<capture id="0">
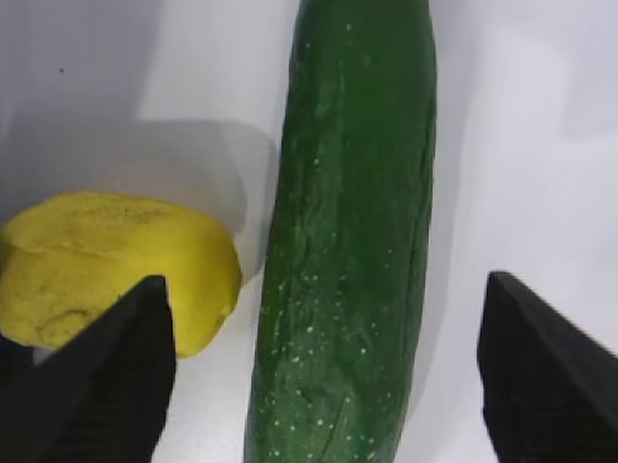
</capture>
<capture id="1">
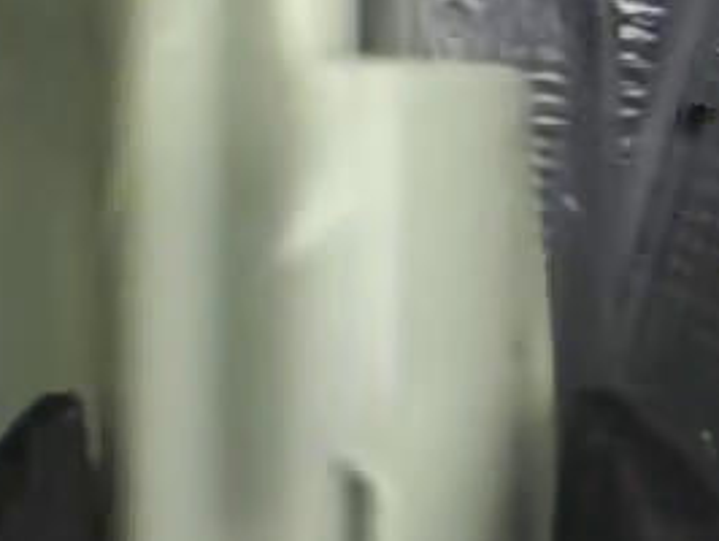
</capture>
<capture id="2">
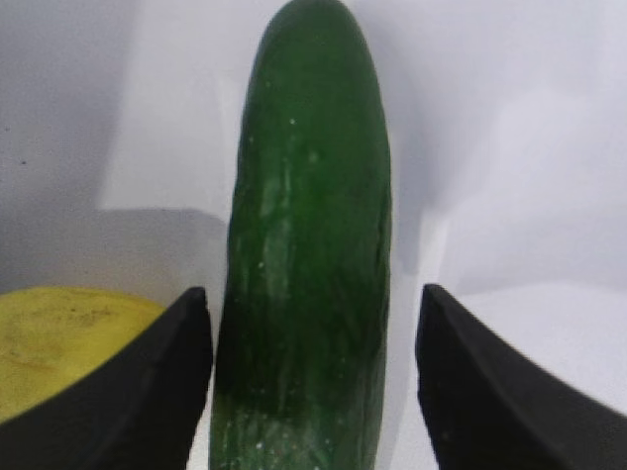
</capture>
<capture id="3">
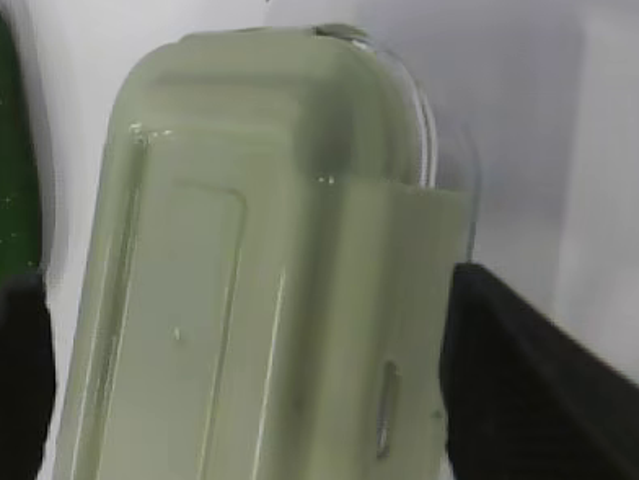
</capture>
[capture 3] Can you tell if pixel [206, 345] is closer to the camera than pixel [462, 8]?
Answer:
Yes.
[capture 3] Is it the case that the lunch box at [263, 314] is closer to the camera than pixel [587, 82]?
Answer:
Yes.
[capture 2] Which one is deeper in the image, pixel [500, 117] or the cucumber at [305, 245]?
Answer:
pixel [500, 117]
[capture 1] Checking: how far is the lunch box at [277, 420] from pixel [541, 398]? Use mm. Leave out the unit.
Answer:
23
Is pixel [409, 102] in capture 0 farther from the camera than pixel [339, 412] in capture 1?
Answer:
Yes.
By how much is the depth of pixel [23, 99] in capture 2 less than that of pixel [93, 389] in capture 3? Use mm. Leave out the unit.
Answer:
52
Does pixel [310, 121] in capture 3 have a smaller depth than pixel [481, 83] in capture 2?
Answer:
No.
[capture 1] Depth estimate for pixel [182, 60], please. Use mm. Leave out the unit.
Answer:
97
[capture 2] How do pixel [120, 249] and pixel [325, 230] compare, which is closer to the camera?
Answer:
pixel [325, 230]
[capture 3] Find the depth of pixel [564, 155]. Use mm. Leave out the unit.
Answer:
188
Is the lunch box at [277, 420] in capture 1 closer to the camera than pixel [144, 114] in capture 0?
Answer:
Yes.
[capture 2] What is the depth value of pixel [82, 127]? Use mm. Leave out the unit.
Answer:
150
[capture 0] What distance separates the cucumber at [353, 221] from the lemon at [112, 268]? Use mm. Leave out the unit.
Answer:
61
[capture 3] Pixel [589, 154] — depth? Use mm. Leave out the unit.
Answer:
184
